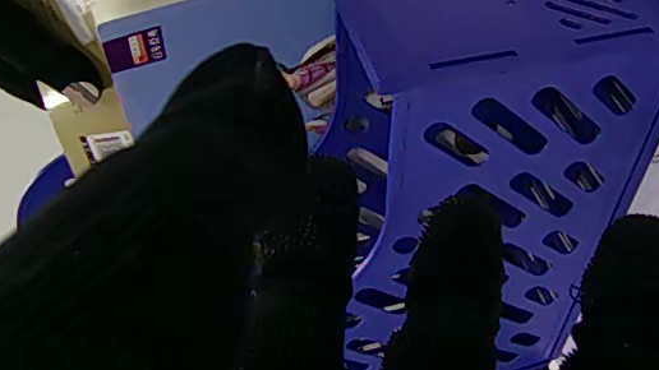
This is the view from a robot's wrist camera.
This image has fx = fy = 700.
Of the two, pixel <157, 47> and the holder at <502, 1>, which is closest to the camera?
The holder at <502, 1>
Give me the depth of pixel <581, 155>. Round it.
28 centimetres
does pixel <377, 314> exceed 65 centimetres in distance from the camera
No
So which is further, pixel <431, 47> or pixel <538, 209>?
Pixel <538, 209>
